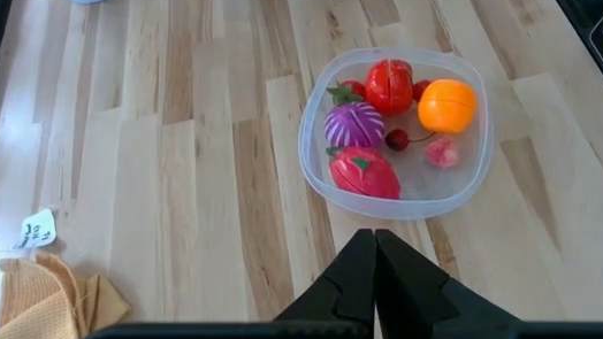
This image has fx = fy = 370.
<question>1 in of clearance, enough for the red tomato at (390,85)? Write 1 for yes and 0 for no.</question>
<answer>0</answer>
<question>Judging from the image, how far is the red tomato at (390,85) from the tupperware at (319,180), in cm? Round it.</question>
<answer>approx 11 cm</answer>
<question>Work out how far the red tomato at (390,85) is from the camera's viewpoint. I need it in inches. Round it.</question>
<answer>Depth: 14 in.</answer>
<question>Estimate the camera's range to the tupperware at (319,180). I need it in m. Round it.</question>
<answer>I'd say 0.36 m.</answer>
